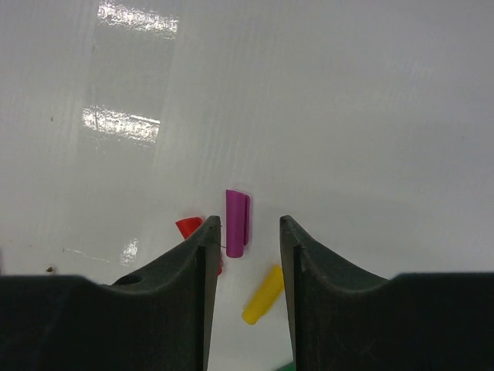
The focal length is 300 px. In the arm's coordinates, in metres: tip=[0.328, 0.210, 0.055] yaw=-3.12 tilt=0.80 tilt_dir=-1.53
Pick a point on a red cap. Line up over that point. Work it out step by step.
Red cap: at (189, 224)
Spot straight below the gripper: (252, 208)
Error right in the picture ≈ -0.038 m
Error up in the picture ≈ -0.008 m
Picture right, in the arm's axes = (cos(yaw), sin(yaw)) = (cos(-3.12), sin(-3.12)) = (-1.000, -0.022)
Picture up, in the arm's axes = (-sin(yaw), cos(yaw)) = (0.022, -1.000)
Move = error right * picture right + error up * picture up = -0.038 * (-1.000, -0.022) + (-0.008) * (0.022, -1.000) = (0.038, 0.009) m
Target = tip + move = (0.328, 0.210) + (0.038, 0.009) = (0.366, 0.219) m
Distance to move = sqrt(0.038^2 + 0.009^2) = 0.039 m
Lined up already (within 0.02 m)? 0.039 >= 0.02, so no
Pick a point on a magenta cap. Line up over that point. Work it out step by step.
Magenta cap: at (237, 200)
Spot straight below the gripper: (252, 208)
Error right in the picture ≈ -0.009 m
Error up in the picture ≈ 0.006 m
Picture right, in the arm's axes = (cos(yaw), sin(yaw)) = (cos(-3.12), sin(-3.12)) = (-1.000, -0.022)
Picture up, in the arm's axes = (-sin(yaw), cos(yaw)) = (0.022, -1.000)
Move = error right * picture right + error up * picture up = -0.009 * (-1.000, -0.022) + 0.006 * (0.022, -1.000) = (0.009, -0.006) m
Target = tip + move = (0.328, 0.210) + (0.009, -0.006) = (0.337, 0.204) m
Distance to move = sqrt(0.009^2 + (-0.006)^2) = 0.011 m
Lined up already (within 0.02 m)? 0.011 < 0.02, so yes
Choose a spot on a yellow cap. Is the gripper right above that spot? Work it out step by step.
Yellow cap: at (270, 289)
Spot straight below the gripper: (252, 208)
Error right in the picture ≈ 0.012 m
Error up in the picture ≈ -0.051 m
Picture right, in the arm's axes = (cos(yaw), sin(yaw)) = (cos(-3.12), sin(-3.12)) = (-1.000, -0.022)
Picture up, in the arm's axes = (-sin(yaw), cos(yaw)) = (0.022, -1.000)
Move = error right * picture right + error up * picture up = 0.012 * (-1.000, -0.022) + (-0.051) * (0.022, -1.000) = (-0.013, 0.051) m
Target = tip + move = (0.328, 0.210) + (-0.013, 0.051) = (0.315, 0.261) m
Distance to move = sqrt((-0.013)^2 + 0.051^2) = 0.053 m
Lined up (within 0.02 m)? 0.053 >= 0.02, so no
